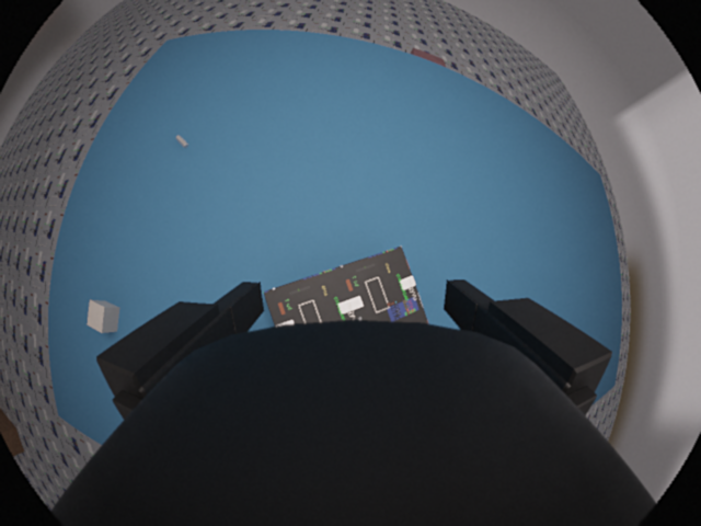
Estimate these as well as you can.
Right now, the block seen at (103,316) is 312 mm from the gripper tips.
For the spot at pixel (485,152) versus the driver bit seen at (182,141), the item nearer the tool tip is the driver bit seen at (182,141).
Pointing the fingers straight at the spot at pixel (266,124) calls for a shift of 127 mm left and 181 mm up.
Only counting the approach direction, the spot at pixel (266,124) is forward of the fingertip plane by 209 mm.
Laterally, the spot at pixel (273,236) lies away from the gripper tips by 95 mm left.
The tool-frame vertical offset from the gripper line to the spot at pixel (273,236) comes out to 19 mm up.
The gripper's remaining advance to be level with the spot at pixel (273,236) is 148 mm.
